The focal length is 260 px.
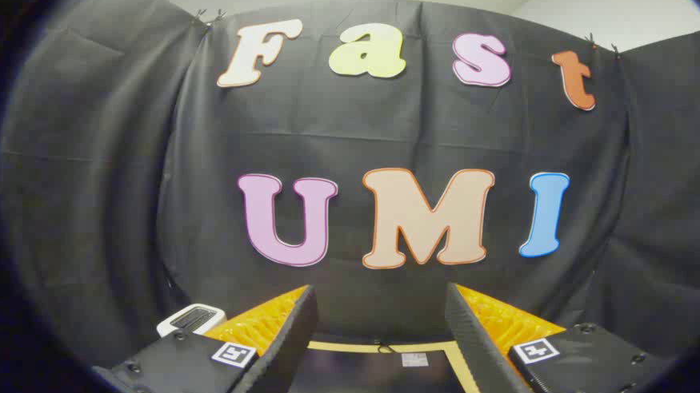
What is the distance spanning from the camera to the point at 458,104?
649 millimetres

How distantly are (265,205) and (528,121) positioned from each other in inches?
32.82

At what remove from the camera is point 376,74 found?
0.676m

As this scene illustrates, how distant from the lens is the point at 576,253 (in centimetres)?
61.8

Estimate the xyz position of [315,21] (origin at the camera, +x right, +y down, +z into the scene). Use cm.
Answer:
(-14.3, -66.5, 68.9)

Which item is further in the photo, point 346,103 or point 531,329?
point 346,103

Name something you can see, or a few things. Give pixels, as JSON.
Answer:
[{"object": "closed toaster oven", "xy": [377, 391]}, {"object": "wooden worktop", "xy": [465, 367]}]

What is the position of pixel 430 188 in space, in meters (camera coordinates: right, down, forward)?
(0.213, -0.022, 0.671)

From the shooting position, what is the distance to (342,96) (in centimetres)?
68.9

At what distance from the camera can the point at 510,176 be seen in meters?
0.643

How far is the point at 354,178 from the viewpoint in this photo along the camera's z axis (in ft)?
2.276

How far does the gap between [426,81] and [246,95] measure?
551 mm

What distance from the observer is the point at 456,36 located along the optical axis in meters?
0.635

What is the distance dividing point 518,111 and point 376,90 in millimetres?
433

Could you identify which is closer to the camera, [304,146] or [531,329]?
[531,329]

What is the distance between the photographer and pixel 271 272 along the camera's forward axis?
742mm

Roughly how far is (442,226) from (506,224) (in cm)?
20.1
